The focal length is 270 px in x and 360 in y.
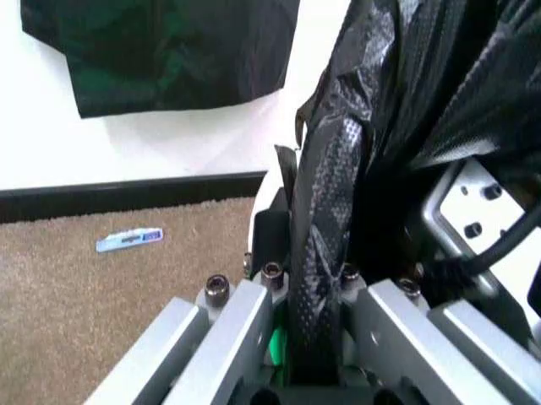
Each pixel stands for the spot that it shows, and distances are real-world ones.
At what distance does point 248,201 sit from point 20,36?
0.395 m

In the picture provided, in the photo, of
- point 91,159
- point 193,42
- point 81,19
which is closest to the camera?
point 81,19

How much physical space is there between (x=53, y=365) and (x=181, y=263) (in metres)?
0.198

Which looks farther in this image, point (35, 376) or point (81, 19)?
point (35, 376)

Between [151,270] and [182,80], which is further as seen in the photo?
[151,270]

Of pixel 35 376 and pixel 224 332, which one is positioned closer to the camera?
pixel 224 332

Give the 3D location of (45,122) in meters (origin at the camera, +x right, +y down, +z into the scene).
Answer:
(-0.320, -0.088, 0.385)

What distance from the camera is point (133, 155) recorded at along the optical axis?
0.461m

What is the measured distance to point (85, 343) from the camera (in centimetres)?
38.3

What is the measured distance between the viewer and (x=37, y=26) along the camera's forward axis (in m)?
0.298

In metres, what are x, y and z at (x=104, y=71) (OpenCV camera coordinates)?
(-0.178, -0.108, 0.292)

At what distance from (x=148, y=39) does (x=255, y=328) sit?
29.3 cm

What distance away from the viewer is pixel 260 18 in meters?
0.342

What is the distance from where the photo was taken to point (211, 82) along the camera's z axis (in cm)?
34.4

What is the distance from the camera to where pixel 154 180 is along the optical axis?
501 mm

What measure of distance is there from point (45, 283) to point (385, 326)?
0.505 metres

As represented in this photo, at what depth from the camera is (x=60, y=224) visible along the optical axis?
0.465 metres

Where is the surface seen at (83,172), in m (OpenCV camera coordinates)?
(-0.308, -0.040, 0.449)

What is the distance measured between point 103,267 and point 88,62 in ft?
0.867

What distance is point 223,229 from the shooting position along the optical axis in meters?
0.537

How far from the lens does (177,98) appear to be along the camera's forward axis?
343 millimetres

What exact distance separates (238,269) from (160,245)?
14.5cm

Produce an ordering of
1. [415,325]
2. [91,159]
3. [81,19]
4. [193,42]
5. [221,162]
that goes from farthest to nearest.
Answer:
[221,162]
[91,159]
[193,42]
[81,19]
[415,325]
